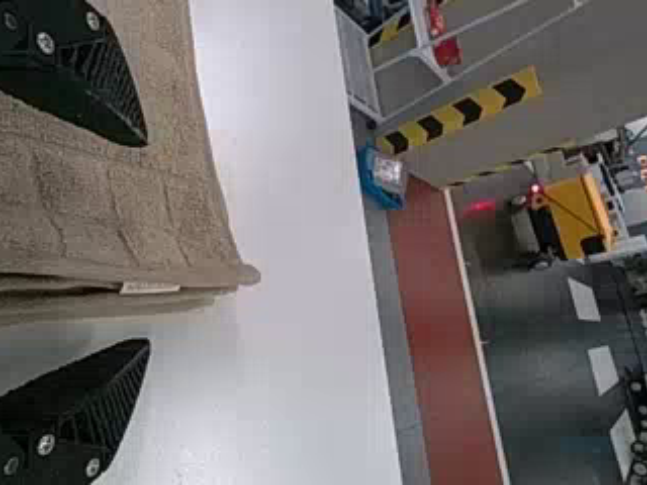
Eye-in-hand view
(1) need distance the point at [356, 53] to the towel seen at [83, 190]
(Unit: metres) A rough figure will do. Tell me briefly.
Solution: Straight line: 2.3m.
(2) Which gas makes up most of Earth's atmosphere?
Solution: Nitrogen
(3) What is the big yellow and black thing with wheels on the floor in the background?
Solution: It looks like an industrial vehicle, such as a forklift or tow tractor.
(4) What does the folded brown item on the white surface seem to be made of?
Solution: Soft fabric, like terry cloth
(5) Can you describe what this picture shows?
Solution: A gripper with two black fingers is at a folded brown cloth on a white table, with an industrial floor, striped safety markings and a yellow vehicle in the background.
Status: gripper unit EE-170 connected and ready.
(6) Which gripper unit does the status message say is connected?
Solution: EE-170
